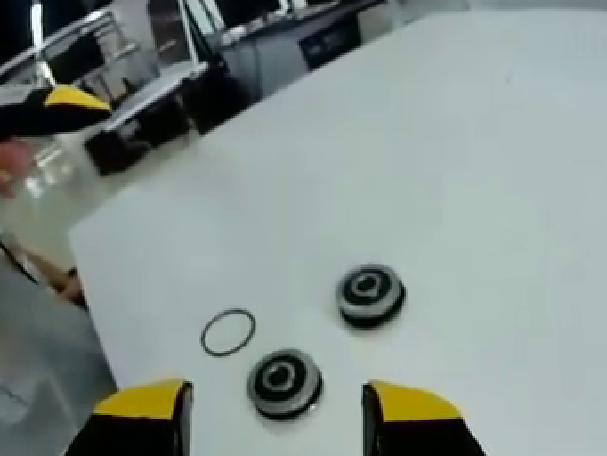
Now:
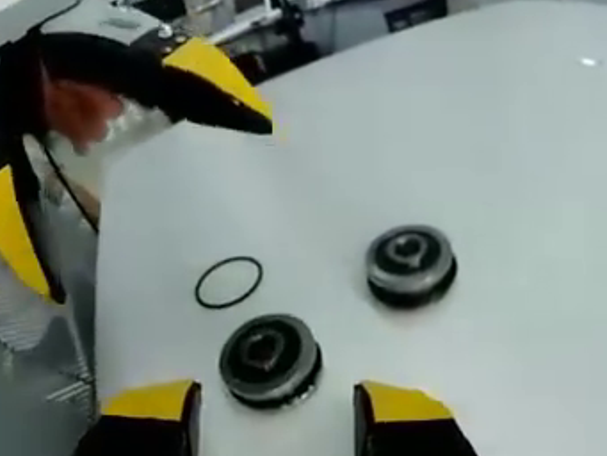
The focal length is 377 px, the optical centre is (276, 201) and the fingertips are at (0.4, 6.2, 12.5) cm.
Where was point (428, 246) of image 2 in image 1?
[381, 280]
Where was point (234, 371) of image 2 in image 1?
[260, 394]
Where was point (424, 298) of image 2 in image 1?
[384, 318]
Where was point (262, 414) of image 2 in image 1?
[286, 425]
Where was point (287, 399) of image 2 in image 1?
[303, 410]
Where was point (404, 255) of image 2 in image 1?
[365, 290]
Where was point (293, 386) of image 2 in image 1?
[307, 399]
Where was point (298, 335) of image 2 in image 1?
[302, 363]
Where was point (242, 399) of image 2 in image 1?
[267, 414]
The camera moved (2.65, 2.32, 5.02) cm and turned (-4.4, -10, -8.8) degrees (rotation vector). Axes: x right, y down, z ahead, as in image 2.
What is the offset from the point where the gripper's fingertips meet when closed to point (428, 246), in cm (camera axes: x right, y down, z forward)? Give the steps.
In image 1: (381, 280)
Lens distortion: too large to triangulate
Estimated depth ≈ 16.3 cm
Right of the camera ≈ 7.0 cm
Down from the camera ≈ 2.1 cm
From the fingertips = (right, down, depth) - fingertips = (7.0, 2.1, 16.3) - (0.4, 6.2, 12.5) = (6.6, -4.1, 3.8) cm
Is that point where the fingertips would close? no
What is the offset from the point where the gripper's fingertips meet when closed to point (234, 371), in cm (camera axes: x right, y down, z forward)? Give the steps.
In image 1: (260, 394)
Lens distortion: significant, but it mostly cancels in the depth
With the camera's turn undone = (260, 394) rotated by (4.4, 10, 8.8) degrees = (299, 359)
Parallax in x = 299 - 234 = 65 px
Pixels from centre = 299 - 276 = 23 px
Depth = (focal length * move right - pixels from centre * move ahead) / parallax = (377 * 2.65 - 23 * 5.02) / 65 = (999.05 - 115.46) / 65 = 883.59 / 65 = 13.6 cm
Right of the camera ≈ -1.7 cm
Down from the camera ≈ 6.6 cm
From the fingertips = (right, down, depth) - fingertips = (-1.7, 6.6, 13.6) - (0.4, 6.2, 12.5) = (-2.1, 0.4, 1.1) cm
Is that point where the fingertips would close? maybe
